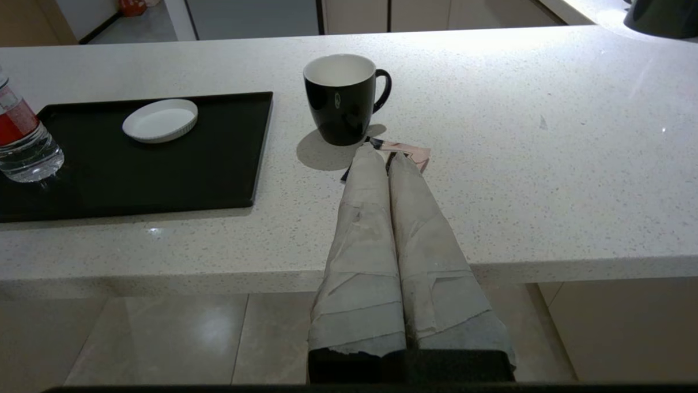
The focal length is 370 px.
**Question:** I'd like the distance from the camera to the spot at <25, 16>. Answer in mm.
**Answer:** 2296 millimeters

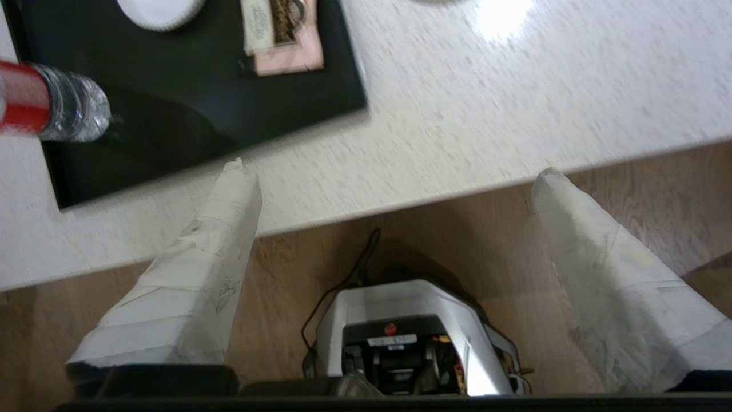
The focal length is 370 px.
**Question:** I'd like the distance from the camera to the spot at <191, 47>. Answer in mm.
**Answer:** 329 millimeters

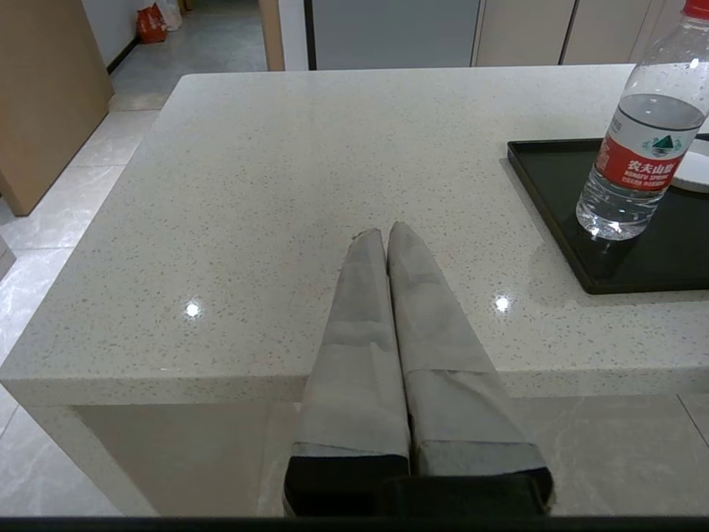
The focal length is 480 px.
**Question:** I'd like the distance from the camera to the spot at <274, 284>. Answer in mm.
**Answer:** 428 millimeters

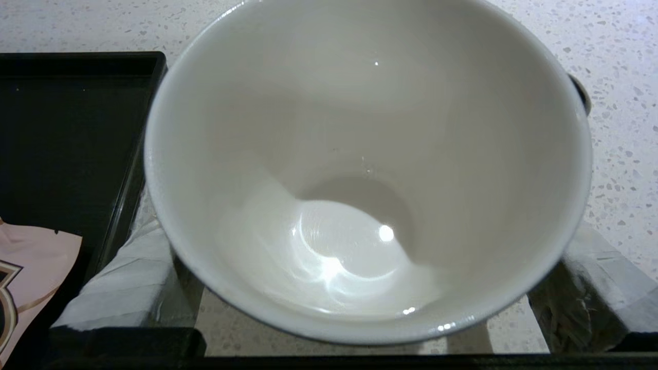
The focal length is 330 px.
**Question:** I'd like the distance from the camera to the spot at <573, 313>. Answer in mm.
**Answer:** 69 millimeters

